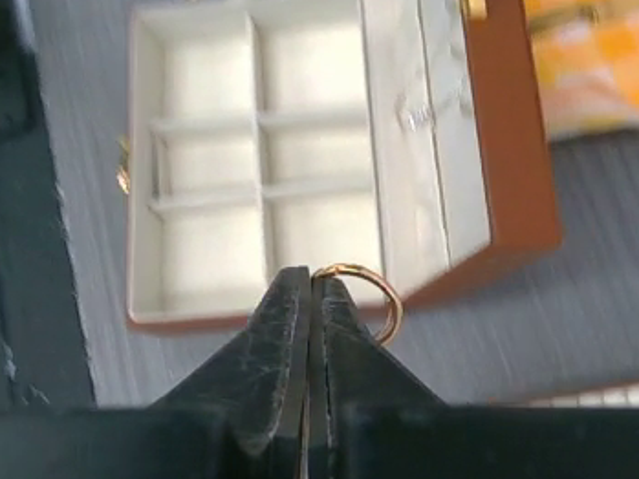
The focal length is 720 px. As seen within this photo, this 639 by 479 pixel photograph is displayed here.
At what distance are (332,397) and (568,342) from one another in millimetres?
428

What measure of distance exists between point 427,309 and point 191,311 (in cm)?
16.5

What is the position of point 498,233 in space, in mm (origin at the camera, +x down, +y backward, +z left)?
(-3, -278, -70)

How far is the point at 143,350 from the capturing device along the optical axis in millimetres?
517

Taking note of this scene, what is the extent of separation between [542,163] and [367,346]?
20.4cm

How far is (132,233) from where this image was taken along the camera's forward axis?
0.47 meters

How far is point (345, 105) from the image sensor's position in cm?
52.1

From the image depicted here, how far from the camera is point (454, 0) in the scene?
30.7 centimetres

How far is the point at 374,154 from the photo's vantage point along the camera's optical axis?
1.554 ft

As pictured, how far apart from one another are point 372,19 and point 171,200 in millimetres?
191

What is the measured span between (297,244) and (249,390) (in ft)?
1.39

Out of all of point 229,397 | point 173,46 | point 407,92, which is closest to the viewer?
point 229,397

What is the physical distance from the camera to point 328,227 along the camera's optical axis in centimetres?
50.9

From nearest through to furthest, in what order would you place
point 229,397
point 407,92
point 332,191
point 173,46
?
point 229,397 < point 407,92 < point 332,191 < point 173,46

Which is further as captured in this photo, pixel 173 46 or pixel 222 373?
pixel 173 46

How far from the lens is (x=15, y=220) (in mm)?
550

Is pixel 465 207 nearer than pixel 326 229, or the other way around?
pixel 465 207

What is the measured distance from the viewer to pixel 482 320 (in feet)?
1.60

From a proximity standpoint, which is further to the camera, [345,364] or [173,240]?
[173,240]

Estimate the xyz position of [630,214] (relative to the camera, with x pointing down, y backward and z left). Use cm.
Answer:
(-1.7, -48.7, -21.3)

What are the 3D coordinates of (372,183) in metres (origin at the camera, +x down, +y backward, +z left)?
(-0.036, -0.457, -0.034)

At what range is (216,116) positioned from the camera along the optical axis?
0.54 meters

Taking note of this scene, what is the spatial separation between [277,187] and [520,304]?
0.18 metres
